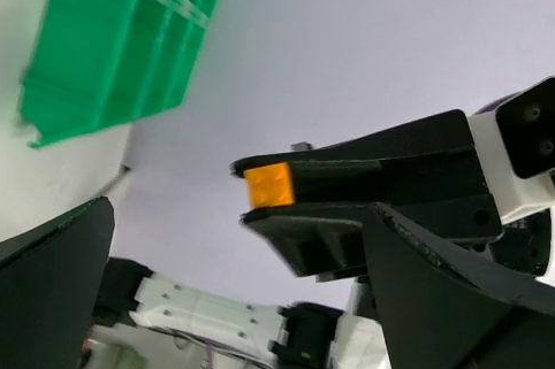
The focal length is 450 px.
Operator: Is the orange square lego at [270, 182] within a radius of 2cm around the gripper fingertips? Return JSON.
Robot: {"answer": false}
